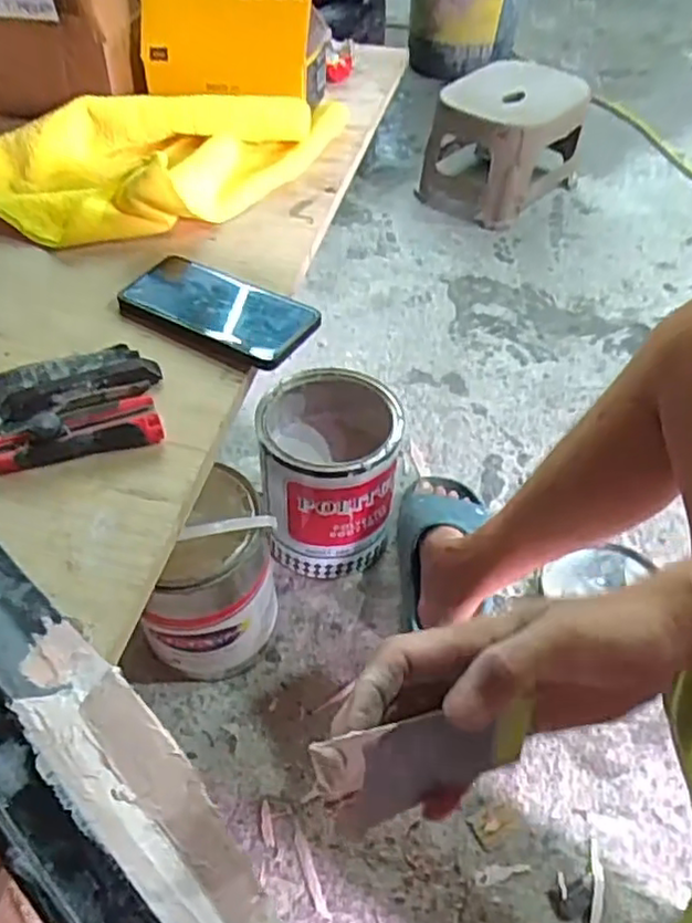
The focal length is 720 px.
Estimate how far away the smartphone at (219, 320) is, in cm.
59.5
